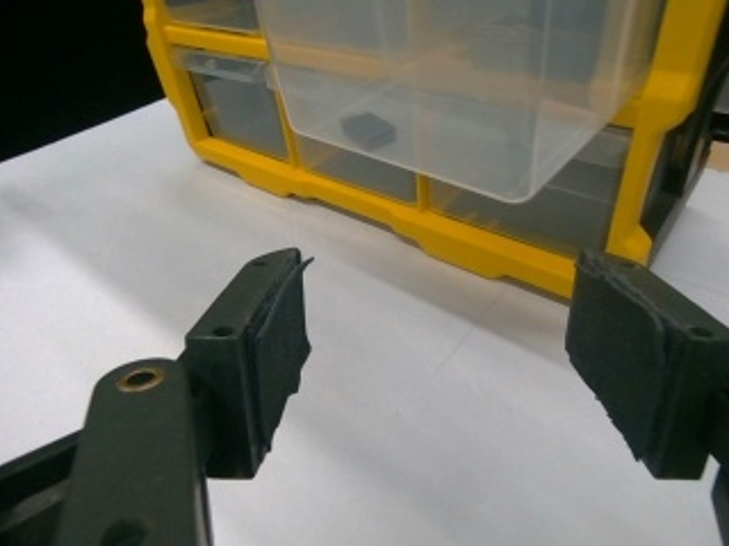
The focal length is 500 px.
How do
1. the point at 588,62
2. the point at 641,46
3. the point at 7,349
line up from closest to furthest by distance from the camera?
the point at 588,62 → the point at 641,46 → the point at 7,349

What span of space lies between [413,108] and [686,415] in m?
0.123

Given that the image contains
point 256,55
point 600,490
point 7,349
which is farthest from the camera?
point 256,55

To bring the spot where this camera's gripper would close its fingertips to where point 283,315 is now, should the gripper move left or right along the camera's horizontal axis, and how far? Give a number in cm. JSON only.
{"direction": "left", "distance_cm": 3.1}

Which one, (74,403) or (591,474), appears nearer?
(591,474)

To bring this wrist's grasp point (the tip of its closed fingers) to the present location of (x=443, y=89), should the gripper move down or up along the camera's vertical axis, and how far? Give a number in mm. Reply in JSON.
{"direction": "up", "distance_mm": 63}

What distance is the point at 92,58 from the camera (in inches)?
39.52

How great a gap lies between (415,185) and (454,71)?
6.60 inches

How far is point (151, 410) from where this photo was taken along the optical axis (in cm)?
6.4

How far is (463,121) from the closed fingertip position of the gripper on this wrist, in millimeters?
68

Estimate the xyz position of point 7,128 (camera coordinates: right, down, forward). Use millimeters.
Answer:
(-654, -267, 953)

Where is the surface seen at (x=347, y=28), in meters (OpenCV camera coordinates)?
(-0.005, -0.082, 0.165)

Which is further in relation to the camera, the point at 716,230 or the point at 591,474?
the point at 716,230

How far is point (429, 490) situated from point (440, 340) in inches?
3.31

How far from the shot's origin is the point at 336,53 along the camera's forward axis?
174 millimetres

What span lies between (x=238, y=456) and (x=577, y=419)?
0.614 feet

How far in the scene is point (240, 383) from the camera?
7.5 centimetres

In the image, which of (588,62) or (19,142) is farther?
(19,142)

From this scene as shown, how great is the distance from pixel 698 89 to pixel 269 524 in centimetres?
24.1

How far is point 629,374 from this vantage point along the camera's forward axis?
82 millimetres

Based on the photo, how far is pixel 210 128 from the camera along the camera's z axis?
450 mm

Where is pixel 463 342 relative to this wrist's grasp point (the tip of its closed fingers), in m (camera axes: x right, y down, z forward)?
(0.037, 0.031, 0.152)

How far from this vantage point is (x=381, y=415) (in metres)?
0.236

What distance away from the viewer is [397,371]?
0.836 feet

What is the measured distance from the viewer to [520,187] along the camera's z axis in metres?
0.149

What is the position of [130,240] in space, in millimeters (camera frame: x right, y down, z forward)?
(-173, -25, 381)
